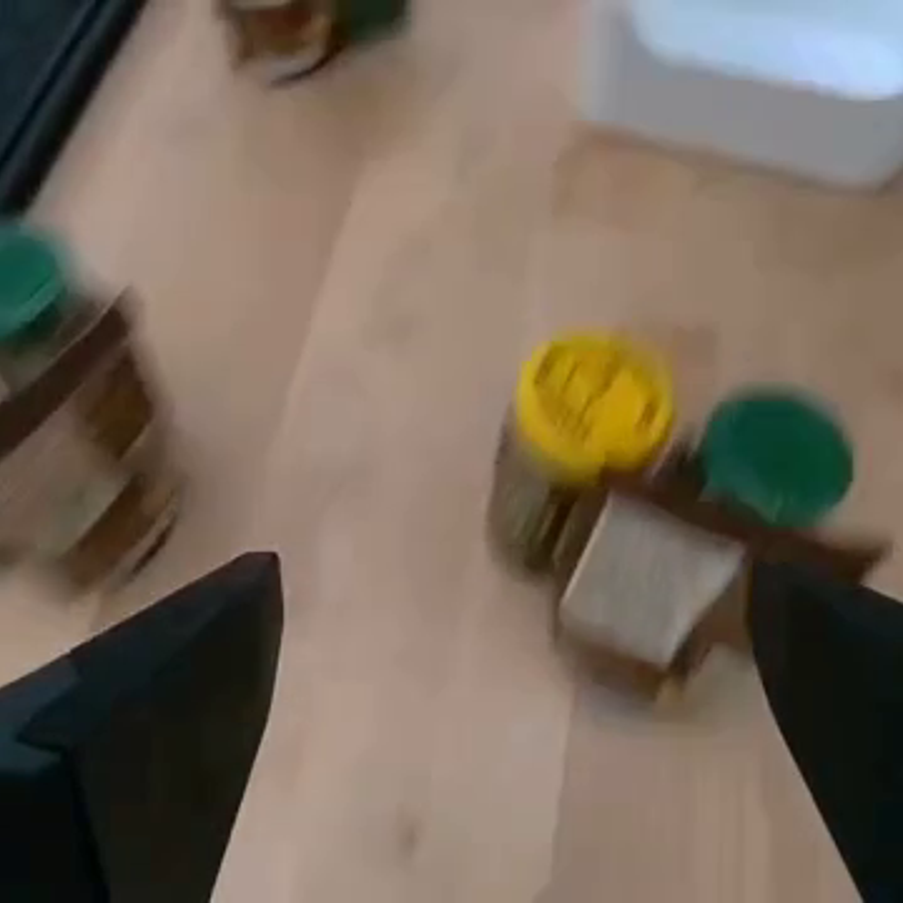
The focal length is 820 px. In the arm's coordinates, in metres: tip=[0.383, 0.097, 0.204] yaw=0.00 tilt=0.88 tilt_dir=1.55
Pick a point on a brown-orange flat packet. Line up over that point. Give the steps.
Brown-orange flat packet: pixel (648, 575)
Where the gripper would land: (450, 810)
Offset right in the image ≈ 0.051 m
Offset up in the image ≈ 0.048 m
Image right, in the arm's axes = (cos(yaw), sin(yaw)) = (cos(0.00), sin(0.00)) = (1.000, 0.000)
Image up, in the arm's axes = (-sin(yaw), cos(yaw)) = (0.000, 1.000)
Move = offset right × image right + offset up × image up = 0.051 × (1.000, 0.000) + 0.048 × (0.000, 1.000) = (0.051, 0.048) m
New position = tip + move = (0.383, 0.097) + (0.051, 0.048) = (0.434, 0.145) m
Length of the move = √(0.051² + 0.048²) = 0.070 m
Lined up before moving (within 0.02 m)? 0.070 ≥ 0.02, so no
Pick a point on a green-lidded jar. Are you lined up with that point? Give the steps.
Green-lidded jar: pixel (776, 462)
Where the gripper would land: (450, 810)
Offset right in the image ≈ 0.090 m
Offset up in the image ≈ 0.079 m
Image right, in the arm's axes = (cos(yaw), sin(yaw)) = (cos(0.00), sin(0.00)) = (1.000, 0.000)
Image up, in the arm's axes = (-sin(yaw), cos(yaw)) = (0.000, 1.000)
Move = offset right × image right + offset up × image up = 0.090 × (1.000, 0.000) + 0.079 × (0.000, 1.000) = (0.090, 0.079) m
New position = tip + move = (0.383, 0.097) + (0.090, 0.079) = (0.473, 0.176) m
Length of the move = √(0.090² + 0.079²) = 0.120 m
Lined up (within 0.02 m)? 0.120 ≥ 0.02, so no
